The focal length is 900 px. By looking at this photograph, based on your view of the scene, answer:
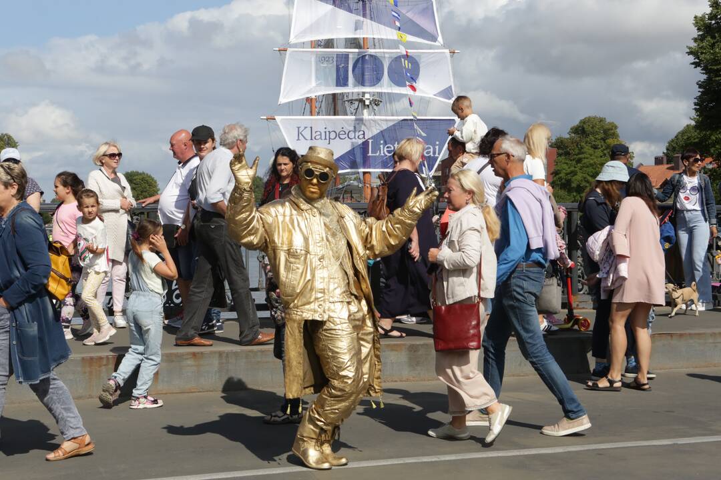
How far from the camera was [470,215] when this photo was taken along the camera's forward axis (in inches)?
229

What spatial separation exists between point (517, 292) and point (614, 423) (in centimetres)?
128

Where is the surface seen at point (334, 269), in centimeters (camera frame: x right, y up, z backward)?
(-15, -17, -514)

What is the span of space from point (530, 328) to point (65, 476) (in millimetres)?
3011

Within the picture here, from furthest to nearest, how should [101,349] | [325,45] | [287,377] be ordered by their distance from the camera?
[325,45], [101,349], [287,377]

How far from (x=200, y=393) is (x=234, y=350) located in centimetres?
45

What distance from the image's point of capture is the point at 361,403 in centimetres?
721

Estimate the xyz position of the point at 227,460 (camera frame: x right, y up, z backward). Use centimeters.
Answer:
(-79, -132, -540)

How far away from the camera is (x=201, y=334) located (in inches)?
336

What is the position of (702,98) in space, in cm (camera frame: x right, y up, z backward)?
(1591, 660, -4194)

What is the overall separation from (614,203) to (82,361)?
4.67m

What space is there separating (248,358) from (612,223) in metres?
3.45

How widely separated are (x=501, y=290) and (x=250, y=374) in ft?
8.43

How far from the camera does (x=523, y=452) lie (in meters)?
5.56

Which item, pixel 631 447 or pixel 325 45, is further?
pixel 325 45

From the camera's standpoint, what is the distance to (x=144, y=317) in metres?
6.77

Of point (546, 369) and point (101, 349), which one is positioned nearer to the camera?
point (546, 369)

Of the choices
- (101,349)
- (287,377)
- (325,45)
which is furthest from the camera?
(325,45)

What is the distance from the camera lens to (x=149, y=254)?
687cm

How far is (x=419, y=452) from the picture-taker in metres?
5.61

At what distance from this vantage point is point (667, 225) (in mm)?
10234

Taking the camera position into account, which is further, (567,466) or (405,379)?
(405,379)

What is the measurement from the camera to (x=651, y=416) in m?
6.59
